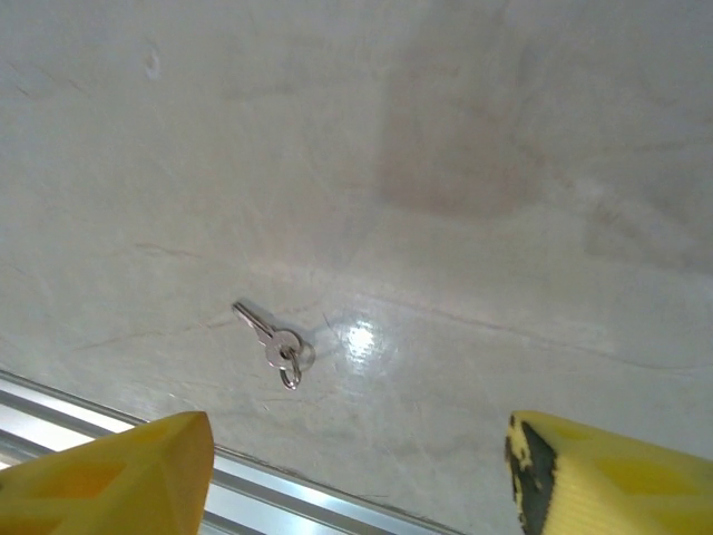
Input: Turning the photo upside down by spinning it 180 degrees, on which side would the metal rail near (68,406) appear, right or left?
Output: right
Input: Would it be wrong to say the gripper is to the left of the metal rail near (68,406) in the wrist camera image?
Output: yes
